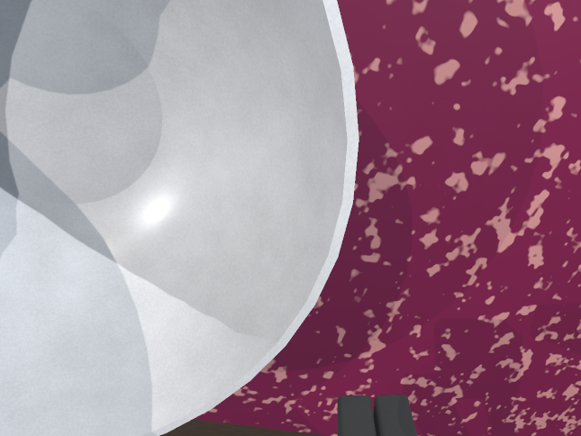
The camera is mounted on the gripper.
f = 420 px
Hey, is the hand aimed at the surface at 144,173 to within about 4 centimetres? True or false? False.
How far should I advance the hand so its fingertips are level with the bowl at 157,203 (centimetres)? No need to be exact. About 8 centimetres.
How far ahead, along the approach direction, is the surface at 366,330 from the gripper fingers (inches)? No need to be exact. About 4 inches.
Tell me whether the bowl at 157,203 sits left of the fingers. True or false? True.
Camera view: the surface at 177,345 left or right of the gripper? Left.
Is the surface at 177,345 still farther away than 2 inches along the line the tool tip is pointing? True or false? False.
